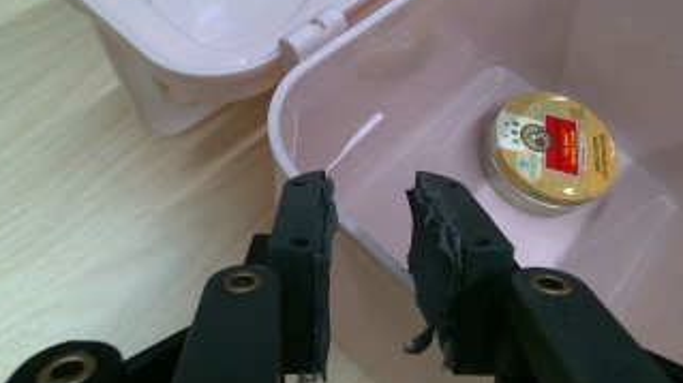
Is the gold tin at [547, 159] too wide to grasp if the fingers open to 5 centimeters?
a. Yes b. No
a. Yes
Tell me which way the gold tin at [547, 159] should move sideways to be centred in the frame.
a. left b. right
a. left
